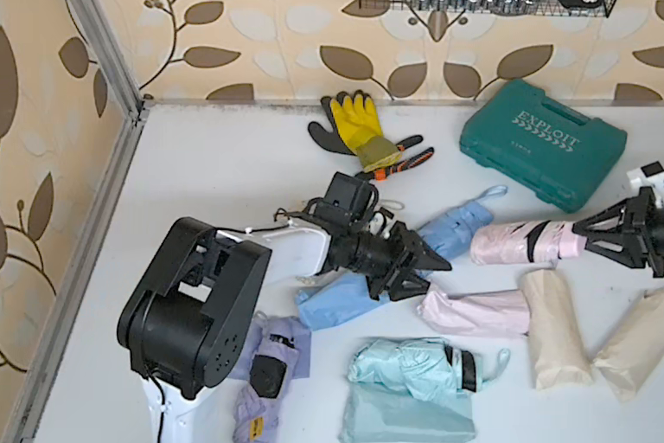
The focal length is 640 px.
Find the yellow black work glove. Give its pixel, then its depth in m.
(352, 126), 1.159 m
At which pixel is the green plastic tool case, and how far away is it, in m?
(515, 131), 1.125 m
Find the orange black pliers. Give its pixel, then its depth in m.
(403, 145), 1.147 m
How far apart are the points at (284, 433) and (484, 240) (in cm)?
37.6
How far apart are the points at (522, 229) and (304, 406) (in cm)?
38.8
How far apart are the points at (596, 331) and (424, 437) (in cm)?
29.5
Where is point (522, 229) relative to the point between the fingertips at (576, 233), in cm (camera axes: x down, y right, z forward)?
-0.1, -6.2, 3.8
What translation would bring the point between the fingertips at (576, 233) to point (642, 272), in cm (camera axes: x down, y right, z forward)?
4.4, 6.8, -4.9
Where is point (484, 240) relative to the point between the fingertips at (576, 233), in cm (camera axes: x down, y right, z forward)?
1.6, -11.2, 5.4
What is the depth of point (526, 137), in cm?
111.5
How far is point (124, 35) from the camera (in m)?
1.154
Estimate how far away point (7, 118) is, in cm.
90.1
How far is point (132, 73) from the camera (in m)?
1.221
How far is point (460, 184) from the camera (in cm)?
111.6
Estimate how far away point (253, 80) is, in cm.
121.9
